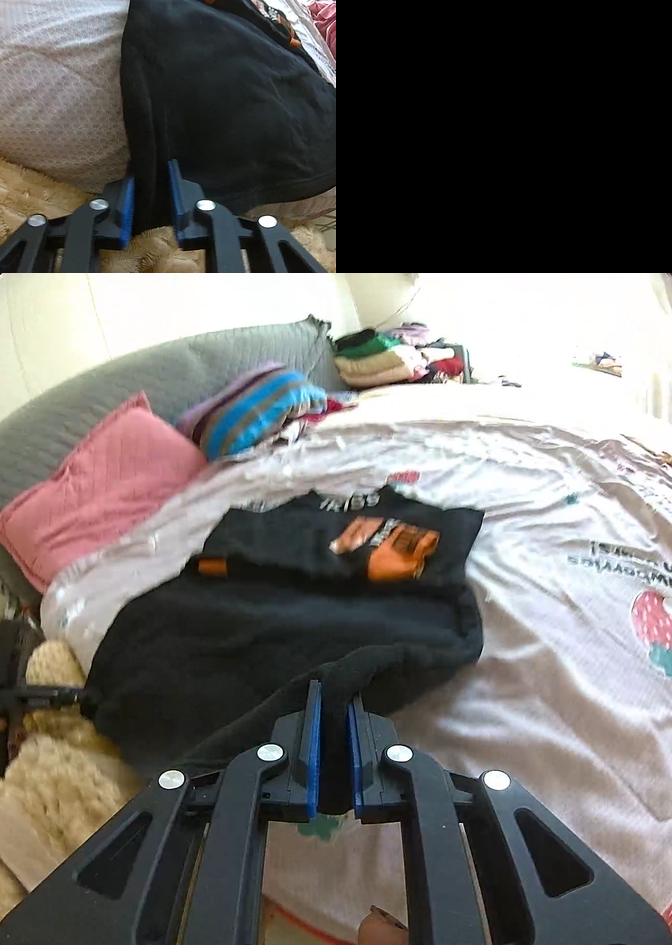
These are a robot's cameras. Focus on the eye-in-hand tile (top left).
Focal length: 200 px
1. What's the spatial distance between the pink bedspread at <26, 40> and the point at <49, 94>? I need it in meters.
0.045 m.
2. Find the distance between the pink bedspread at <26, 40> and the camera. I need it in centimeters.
9.8 cm.
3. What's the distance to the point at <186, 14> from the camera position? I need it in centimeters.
14.8 cm.
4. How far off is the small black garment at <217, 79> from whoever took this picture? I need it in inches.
5.9 in.
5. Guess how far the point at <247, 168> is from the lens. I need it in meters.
0.143 m.
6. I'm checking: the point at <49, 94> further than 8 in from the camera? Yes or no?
No.
